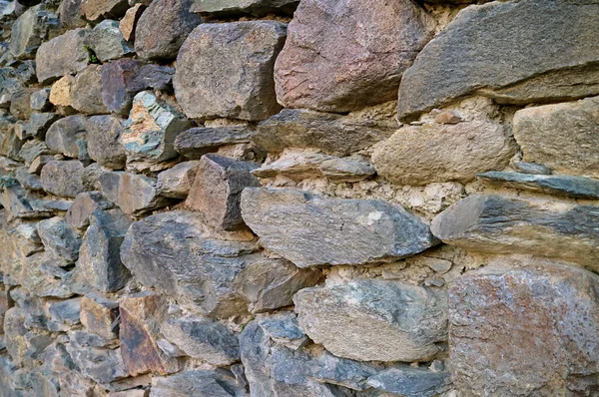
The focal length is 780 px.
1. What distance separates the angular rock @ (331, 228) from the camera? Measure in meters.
1.45 m.
